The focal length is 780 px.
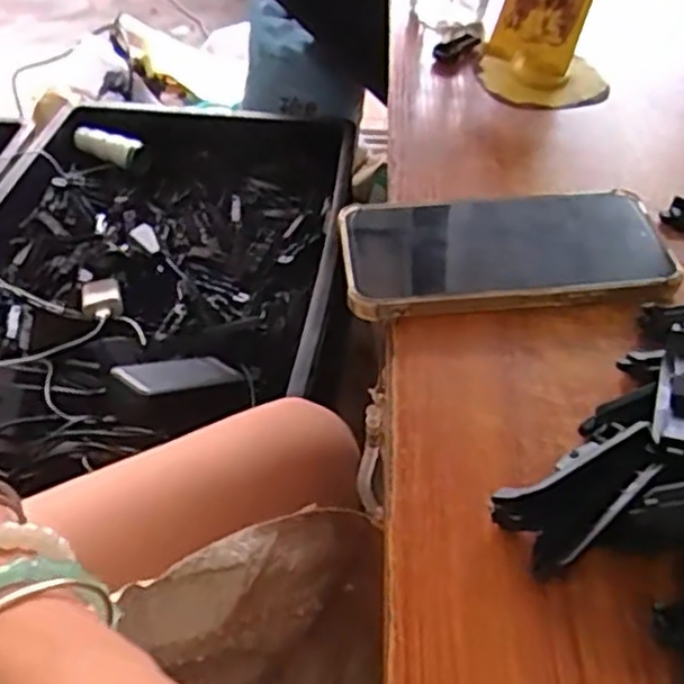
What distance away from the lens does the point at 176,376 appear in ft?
2.454

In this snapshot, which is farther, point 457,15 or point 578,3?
point 457,15

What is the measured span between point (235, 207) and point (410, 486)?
0.763m

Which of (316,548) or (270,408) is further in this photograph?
(270,408)

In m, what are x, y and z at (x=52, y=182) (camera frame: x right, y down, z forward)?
(-0.375, -0.207, 1.032)

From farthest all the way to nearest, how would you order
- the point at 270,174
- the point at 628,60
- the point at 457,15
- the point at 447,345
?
the point at 270,174 > the point at 628,60 > the point at 457,15 > the point at 447,345

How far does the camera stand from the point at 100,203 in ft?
3.381

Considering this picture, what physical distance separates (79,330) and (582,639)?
69.9cm

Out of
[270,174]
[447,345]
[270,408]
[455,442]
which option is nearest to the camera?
[455,442]

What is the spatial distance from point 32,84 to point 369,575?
1267 millimetres

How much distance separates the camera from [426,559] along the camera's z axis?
28.8 centimetres

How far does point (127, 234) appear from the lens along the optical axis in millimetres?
953

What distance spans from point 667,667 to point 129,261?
0.770 m

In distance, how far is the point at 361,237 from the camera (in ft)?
1.317

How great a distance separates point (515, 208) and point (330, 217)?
1.954ft

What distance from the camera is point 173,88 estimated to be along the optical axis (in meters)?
1.344

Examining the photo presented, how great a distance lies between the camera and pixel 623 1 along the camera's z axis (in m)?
0.717

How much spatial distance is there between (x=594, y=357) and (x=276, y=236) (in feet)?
2.136

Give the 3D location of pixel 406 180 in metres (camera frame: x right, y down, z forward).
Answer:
(0.039, -0.097, 0.464)

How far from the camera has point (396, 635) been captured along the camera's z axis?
0.270m

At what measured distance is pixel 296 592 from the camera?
13.44 inches

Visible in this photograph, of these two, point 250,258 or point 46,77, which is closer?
point 250,258

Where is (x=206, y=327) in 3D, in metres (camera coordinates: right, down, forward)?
(-0.146, -0.016, 0.858)
